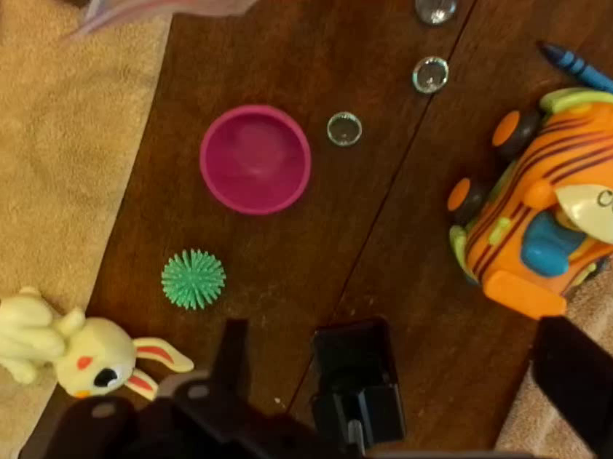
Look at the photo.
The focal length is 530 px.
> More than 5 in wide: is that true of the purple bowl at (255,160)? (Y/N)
N
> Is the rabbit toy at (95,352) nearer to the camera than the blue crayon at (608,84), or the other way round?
The blue crayon
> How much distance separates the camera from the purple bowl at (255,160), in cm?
30.9 cm
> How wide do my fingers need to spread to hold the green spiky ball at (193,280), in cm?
4.1 cm
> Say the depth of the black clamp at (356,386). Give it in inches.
12.7 in
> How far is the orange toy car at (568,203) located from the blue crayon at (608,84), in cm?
7.9 cm
